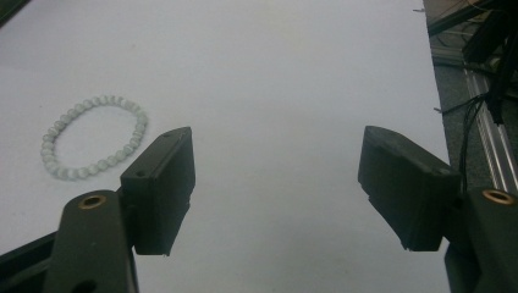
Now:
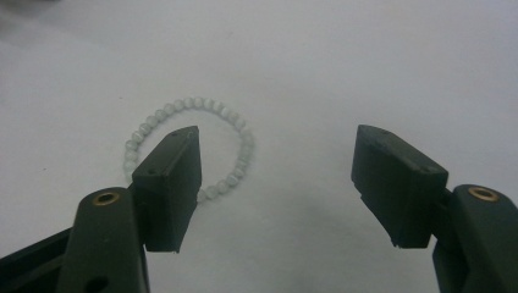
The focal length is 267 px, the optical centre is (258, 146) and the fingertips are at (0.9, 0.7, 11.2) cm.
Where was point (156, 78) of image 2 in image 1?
[70, 87]
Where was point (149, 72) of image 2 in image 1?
[64, 83]
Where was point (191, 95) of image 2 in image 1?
[97, 95]
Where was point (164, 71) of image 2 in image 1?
[76, 81]
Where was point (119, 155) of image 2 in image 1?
[37, 146]
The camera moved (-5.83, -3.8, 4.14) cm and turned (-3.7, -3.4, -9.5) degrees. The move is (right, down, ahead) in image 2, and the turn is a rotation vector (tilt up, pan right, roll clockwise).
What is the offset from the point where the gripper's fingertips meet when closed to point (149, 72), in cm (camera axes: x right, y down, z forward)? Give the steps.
In image 1: (64, 83)
Lens distortion: small
Without the rotation = (64, 83) rotated by (3.7, 3.4, 9.5) degrees = (97, 38)
Shift in x = 97 − 149 = -52 px
Pixels from centre = 97 − 258 = -161 px
Depth = (focal length × move right − pixels from centre × move ahead) / shift = (267 × (-5.83) − (-161) × 4.14) / (-52) = (-1556.61 − (-666.54)) / (-52) = -890.07 / (-52) = 17.1 cm
Right of the camera = (x − centre x) × depth / focal length = (149 − 258) × 17.1 / 267 = -7.0 cm
Down from the camera = (y − centre y) × depth / focal length = (72 − 146) × 17.1 / 267 = -4.7 cm
Offset = (right, down, depth) − fingertips = (-7.0, -4.7, 17.1) − (0.9, 0.7, 11.2) = (-7.9, -5.4, 5.9) cm
Between the fingers? no
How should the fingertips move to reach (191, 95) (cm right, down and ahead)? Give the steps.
In image 1: (97, 95)
Lens distortion: small
Without the rotation = (97, 95) rotated by (3.7, 3.4, 9.5) degrees = (127, 55)
Shift in x = 127 − 191 = -64 px
Pixels from centre = 127 − 258 = -131 px
Depth = (focal length × move right − pixels from centre × move ahead) / shift = (267 × (-5.83) − (-131) × 4.14) / (-64) = (-1556.61 − (-542.34)) / (-64) = -1014.27 / (-64) = 15.8 cm
Right of the camera = (x − centre x) × depth / focal length = (191 − 258) × 15.8 / 267 = -4.0 cm
Down from the camera = (y − centre y) × depth / focal length = (95 − 146) × 15.8 / 267 = -3.0 cm
Offset = (right, down, depth) − fingertips = (-4.0, -3.0, 15.8) − (0.9, 0.7, 11.2) = (-4.9, -3.7, 4.6) cm
Between the fingers? no
